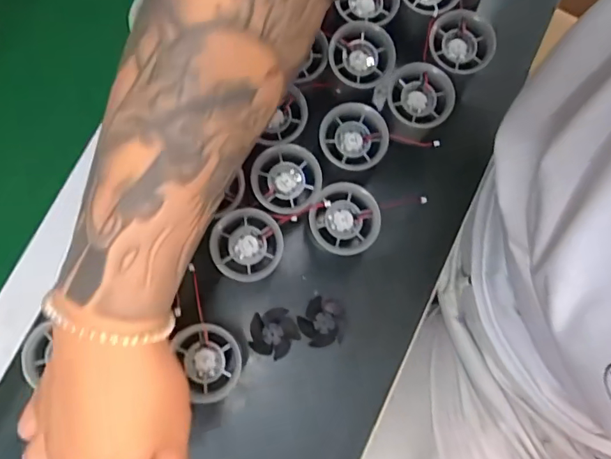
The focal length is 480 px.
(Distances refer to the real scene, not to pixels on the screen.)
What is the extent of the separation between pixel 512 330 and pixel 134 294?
0.357 metres

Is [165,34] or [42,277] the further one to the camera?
[42,277]

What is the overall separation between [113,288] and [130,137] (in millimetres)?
71

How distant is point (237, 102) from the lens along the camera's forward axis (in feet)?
0.760

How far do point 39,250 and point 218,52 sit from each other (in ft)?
0.998

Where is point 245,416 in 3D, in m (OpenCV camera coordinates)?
(-0.066, 0.204, 0.526)

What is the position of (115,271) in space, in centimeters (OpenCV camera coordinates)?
(-8.9, 2.0, 22.4)

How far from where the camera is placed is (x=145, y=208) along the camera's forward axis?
0.738 ft

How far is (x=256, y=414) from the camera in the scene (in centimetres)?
52.6

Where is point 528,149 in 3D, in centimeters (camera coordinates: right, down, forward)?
(15.4, -5.5, 33.3)

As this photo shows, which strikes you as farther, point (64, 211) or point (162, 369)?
point (64, 211)

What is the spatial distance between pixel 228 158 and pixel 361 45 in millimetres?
228

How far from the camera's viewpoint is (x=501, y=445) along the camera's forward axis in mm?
506

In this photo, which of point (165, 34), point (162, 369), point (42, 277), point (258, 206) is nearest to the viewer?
point (165, 34)

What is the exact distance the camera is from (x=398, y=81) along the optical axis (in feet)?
1.343

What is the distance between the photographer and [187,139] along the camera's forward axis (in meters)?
0.224

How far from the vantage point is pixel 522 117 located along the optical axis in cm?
33.2

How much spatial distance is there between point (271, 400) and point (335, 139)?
0.986 ft

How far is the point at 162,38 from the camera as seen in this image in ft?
0.706

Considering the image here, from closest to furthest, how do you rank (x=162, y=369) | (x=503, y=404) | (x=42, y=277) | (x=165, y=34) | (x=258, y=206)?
1. (x=165, y=34)
2. (x=162, y=369)
3. (x=258, y=206)
4. (x=42, y=277)
5. (x=503, y=404)

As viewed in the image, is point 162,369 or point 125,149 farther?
point 162,369

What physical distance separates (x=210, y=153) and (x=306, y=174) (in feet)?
0.572

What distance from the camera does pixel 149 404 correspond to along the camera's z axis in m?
0.264
